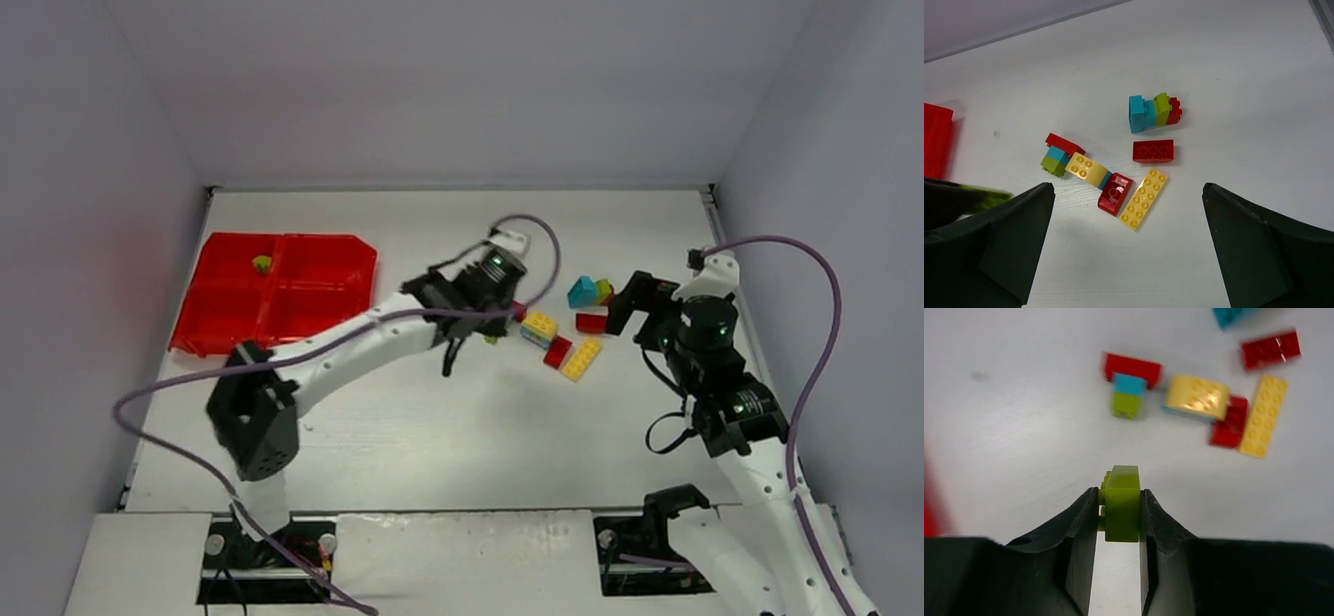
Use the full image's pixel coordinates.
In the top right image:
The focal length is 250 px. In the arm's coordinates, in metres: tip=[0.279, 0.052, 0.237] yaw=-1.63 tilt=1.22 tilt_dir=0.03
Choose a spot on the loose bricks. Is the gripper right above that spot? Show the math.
Loose bricks: at (1144, 199)
Where the gripper would land: (1171, 223)
Error right in the image ≈ -0.037 m
Error up in the image ≈ 0.036 m
Image right, in the arm's axes = (cos(yaw), sin(yaw)) = (cos(-1.63), sin(-1.63)) = (-0.059, -0.998)
Image up, in the arm's axes = (-sin(yaw), cos(yaw)) = (0.998, -0.059)
Move = error right × image right + error up × image up = -0.037 × (-0.059, -0.998) + 0.036 × (0.998, -0.059) = (0.038, 0.035) m
Goal = tip + move = (0.279, 0.052) + (0.038, 0.035) = (0.317, 0.087) m
Length of the move = √(0.038² + 0.035²) = 0.052 m
Lined up (within 0.02 m)? 0.052 ≥ 0.02, so no
